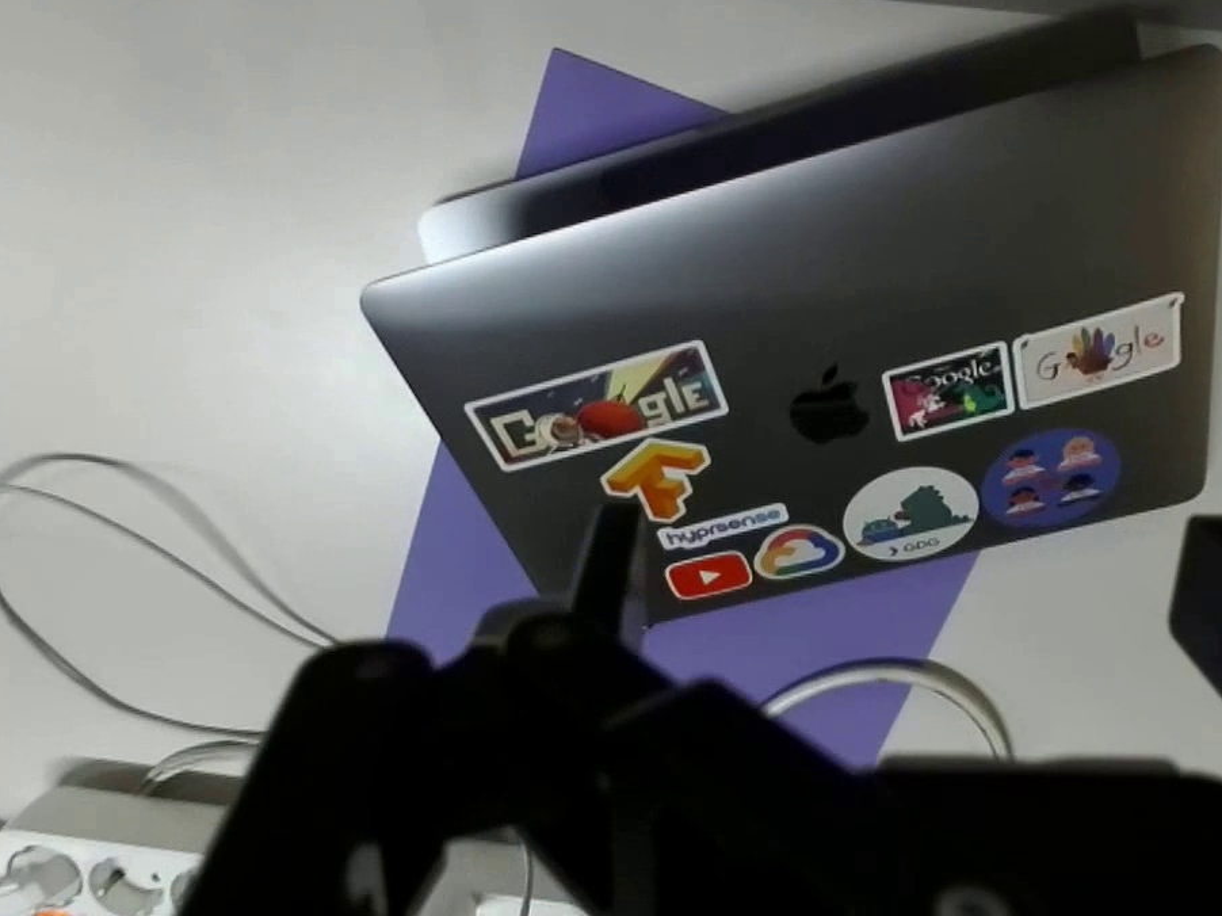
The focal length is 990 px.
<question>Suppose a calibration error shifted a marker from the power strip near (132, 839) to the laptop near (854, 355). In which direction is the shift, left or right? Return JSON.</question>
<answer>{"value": "right"}</answer>
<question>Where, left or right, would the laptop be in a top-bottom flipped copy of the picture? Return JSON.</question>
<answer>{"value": "right"}</answer>
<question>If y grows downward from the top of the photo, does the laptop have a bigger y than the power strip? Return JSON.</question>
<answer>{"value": "no"}</answer>
